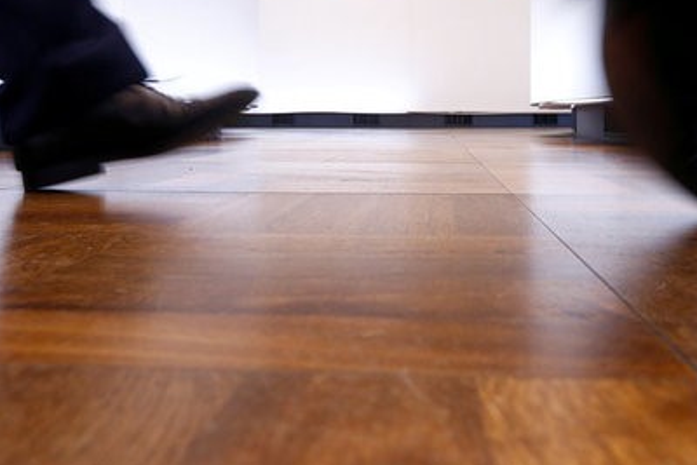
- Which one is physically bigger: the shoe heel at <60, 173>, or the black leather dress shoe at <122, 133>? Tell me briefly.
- It'd be the black leather dress shoe.
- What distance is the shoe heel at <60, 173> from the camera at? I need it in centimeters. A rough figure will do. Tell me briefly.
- The depth is 95 centimeters.
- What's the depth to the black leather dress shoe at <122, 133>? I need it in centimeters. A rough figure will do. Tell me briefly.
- The depth is 89 centimeters.
